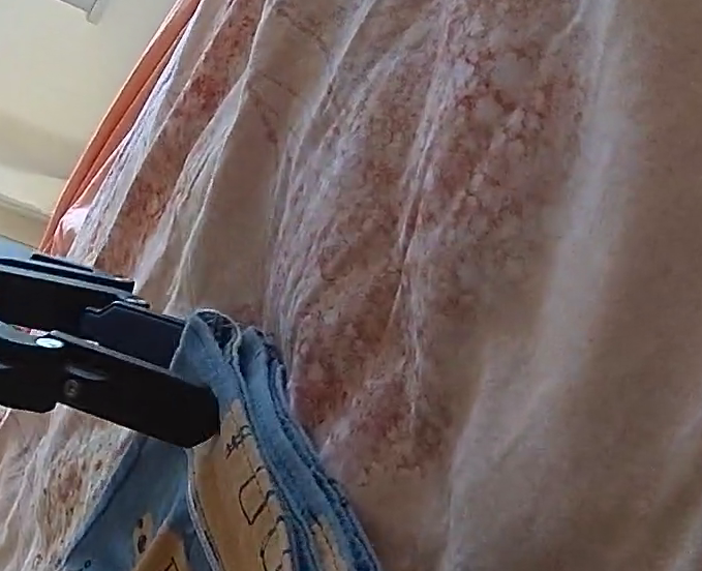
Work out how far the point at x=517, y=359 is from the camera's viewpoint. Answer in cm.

13.7

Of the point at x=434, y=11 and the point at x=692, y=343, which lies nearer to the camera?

point at x=692, y=343

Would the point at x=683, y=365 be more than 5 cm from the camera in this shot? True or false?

True.

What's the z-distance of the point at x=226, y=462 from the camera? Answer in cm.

18.6

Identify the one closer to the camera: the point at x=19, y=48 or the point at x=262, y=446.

point at x=262, y=446

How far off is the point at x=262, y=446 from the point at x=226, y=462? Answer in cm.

1.3

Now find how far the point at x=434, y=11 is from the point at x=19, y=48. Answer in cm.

252.8

